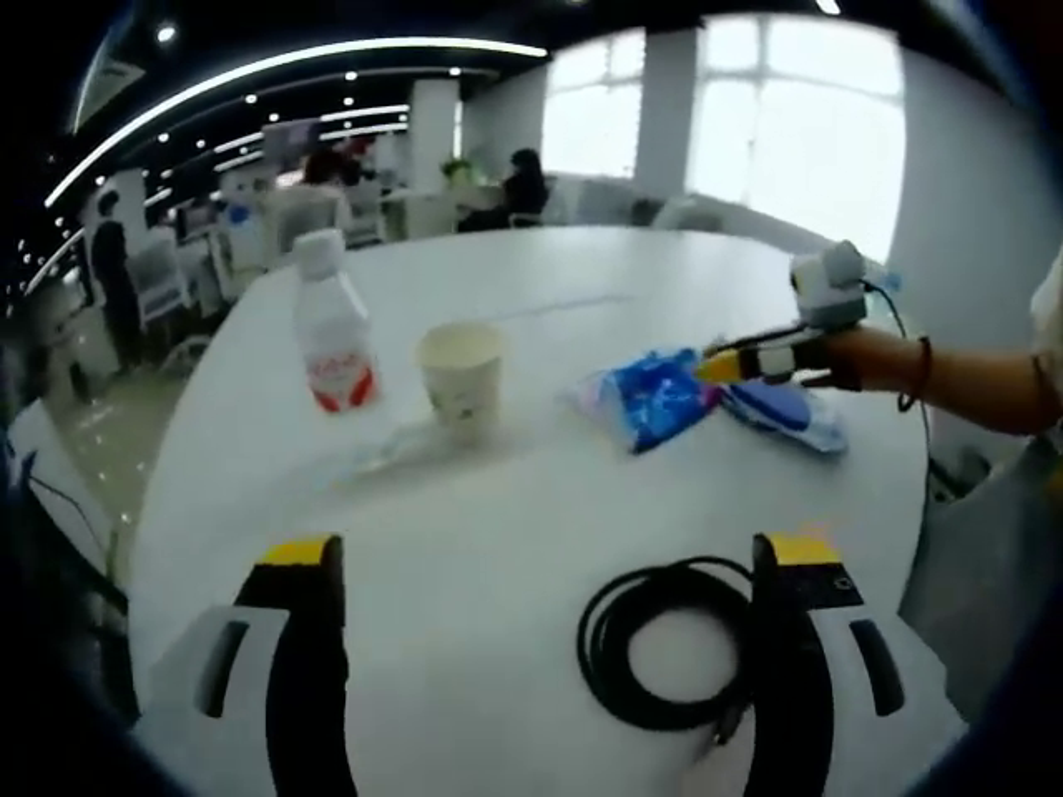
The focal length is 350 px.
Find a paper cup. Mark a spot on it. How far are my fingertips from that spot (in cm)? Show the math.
Where the fingertips would meet: pixel (538, 525), depth ≈ 12.4 cm
Paper cup: pixel (459, 356), depth ≈ 26.3 cm
Forward = object depth − fingertip depth = 26.3 − 12.4 = 13.9 cm
Right of the fingertips ≈ -6.3 cm
Down from the fingertips ≈ -7.6 cm
Straight-line distance = √(forward² + right² + down²) = √(13.9² + (-6.3)² + (-7.6)²) = 17.0 cm
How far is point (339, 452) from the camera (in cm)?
25.7
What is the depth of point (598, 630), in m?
0.158
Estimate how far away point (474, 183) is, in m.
2.826
